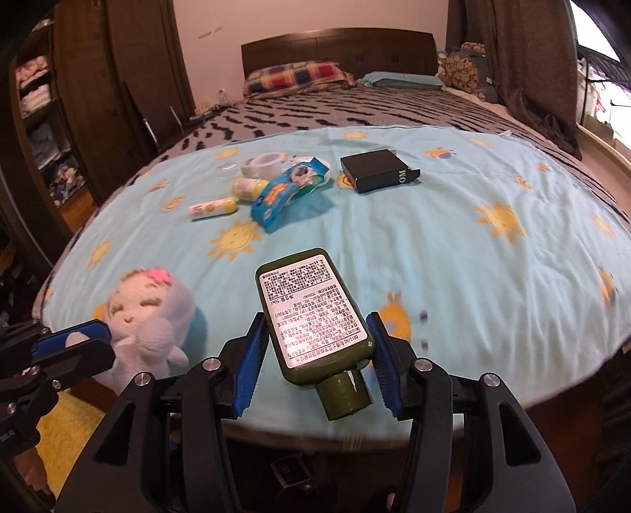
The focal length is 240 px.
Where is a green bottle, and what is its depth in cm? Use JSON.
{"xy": [316, 312], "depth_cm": 9.9}
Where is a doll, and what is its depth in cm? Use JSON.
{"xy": [146, 312], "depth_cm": 12.4}
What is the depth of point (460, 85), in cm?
109.7
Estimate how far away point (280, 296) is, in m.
0.106
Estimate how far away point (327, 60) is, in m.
1.321
